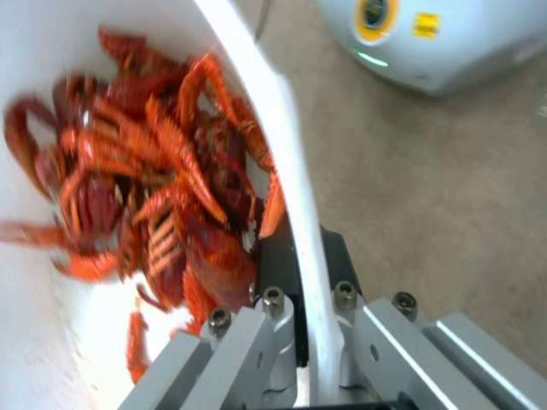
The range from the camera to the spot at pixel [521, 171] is 63.9 centimetres.
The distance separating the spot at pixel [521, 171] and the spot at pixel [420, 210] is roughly 21.8 centimetres.
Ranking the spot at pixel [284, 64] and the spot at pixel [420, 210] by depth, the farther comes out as the spot at pixel [284, 64].
